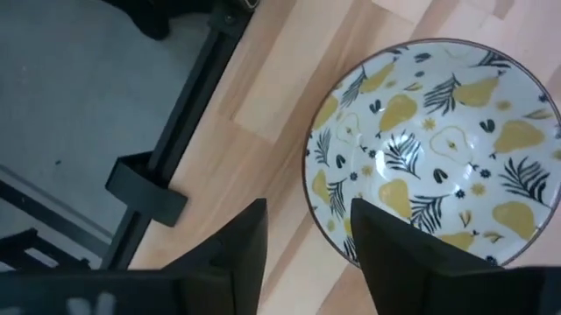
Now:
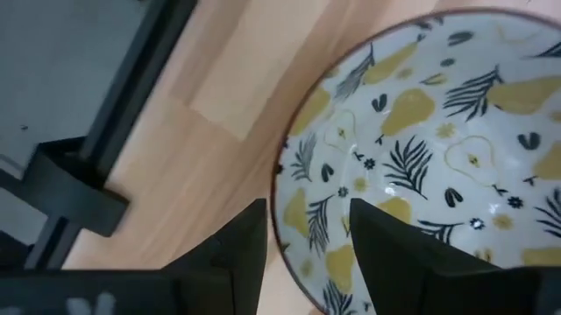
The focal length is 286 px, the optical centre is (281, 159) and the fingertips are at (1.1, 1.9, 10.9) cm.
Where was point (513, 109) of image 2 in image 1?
[472, 104]
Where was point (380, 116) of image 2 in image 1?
[377, 116]
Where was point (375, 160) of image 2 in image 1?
[376, 151]
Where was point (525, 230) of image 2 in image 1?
[494, 193]
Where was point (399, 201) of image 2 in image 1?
[399, 181]
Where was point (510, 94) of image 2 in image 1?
[468, 93]
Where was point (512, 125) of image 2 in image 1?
[474, 115]
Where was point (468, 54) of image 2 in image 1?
[432, 68]
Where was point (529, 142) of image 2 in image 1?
[487, 126]
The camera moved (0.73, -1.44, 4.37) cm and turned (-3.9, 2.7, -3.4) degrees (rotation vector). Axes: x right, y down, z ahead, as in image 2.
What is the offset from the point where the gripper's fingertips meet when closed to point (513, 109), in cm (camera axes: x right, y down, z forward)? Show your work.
Match in image 1: (472, 104)
Lens distortion: small
With the camera's turn undone = (472, 104) rotated by (3.9, -2.7, 3.4) degrees = (459, 96)
Shift in x = 459 - 513 = -54 px
Pixels from centre = 459 - 281 = 178 px
Depth = (focal length * move right - pixels from centre * move ahead) / shift = (286 * 0.73 - 178 * 4.37) / (-54) = (208.78 - 777.86) / (-54) = -569.08 / (-54) = 10.5 cm
Right of the camera = (x - centre x) * depth / focal length = (513 - 281) * 10.5 / 286 = 8.5 cm
Down from the camera = (y - centre y) * depth / focal length = (109 - 159) * 10.5 / 286 = -1.8 cm
Offset = (right, down, depth) - fingertips = (8.5, -1.8, 10.5) - (1.1, 1.9, 10.9) = (7.4, -3.7, -0.4) cm
If I closed now, would that point be between the fingertips? no
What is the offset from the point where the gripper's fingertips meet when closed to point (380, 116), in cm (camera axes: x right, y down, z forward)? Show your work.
Match in image 1: (377, 116)
Lens distortion: small
With the camera's turn undone = (377, 116) rotated by (3.9, -2.7, 3.4) degrees = (366, 102)
Shift in x = 366 - 380 = -14 px
Pixels from centre = 366 - 281 = 85 px
Depth = (focal length * move right - pixels from centre * move ahead) / shift = (286 * 0.73 - 85 * 4.37) / (-14) = (208.78 - 371.45) / (-14) = -162.67 / (-14) = 11.6 cm
Right of the camera = (x - centre x) * depth / focal length = (380 - 281) * 11.6 / 286 = 4.0 cm
Down from the camera = (y - centre y) * depth / focal length = (116 - 159) * 11.6 / 286 = -1.7 cm
Offset = (right, down, depth) - fingertips = (4.0, -1.7, 11.6) - (1.1, 1.9, 10.9) = (2.9, -3.6, 0.7) cm
If I closed now, would that point be between the fingertips? no
